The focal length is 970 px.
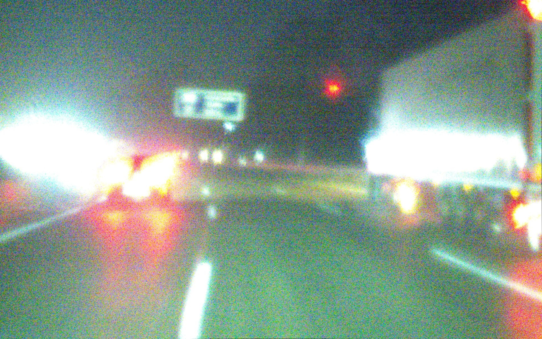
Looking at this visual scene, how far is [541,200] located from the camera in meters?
14.2

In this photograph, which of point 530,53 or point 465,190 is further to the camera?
point 465,190

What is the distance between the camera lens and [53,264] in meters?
13.7

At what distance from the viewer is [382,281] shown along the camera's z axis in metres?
12.4

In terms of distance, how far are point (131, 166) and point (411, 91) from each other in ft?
27.5

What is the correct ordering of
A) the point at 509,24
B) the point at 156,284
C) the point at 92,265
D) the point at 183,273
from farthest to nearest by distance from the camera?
the point at 509,24 > the point at 92,265 > the point at 183,273 > the point at 156,284

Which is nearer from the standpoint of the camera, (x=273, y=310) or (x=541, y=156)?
(x=273, y=310)

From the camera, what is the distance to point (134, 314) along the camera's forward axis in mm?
9561

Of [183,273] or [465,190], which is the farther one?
[465,190]

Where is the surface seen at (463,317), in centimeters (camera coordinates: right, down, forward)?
(189, 147, 945)

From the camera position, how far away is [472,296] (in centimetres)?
1083

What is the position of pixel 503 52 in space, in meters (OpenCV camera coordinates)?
(4.05, -1.94, 16.69)

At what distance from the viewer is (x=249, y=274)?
13.0 meters

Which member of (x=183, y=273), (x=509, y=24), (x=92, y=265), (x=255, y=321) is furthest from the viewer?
(x=509, y=24)

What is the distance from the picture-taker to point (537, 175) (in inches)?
591

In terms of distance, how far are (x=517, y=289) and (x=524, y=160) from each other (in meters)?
3.20

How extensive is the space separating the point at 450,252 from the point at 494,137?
2829mm

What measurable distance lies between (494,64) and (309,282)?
7.16 metres

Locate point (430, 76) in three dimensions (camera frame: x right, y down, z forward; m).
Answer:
(3.83, -2.10, 22.91)

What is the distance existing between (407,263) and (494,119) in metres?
4.39

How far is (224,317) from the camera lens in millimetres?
9285

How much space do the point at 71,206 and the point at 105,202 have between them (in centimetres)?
97

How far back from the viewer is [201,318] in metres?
9.30
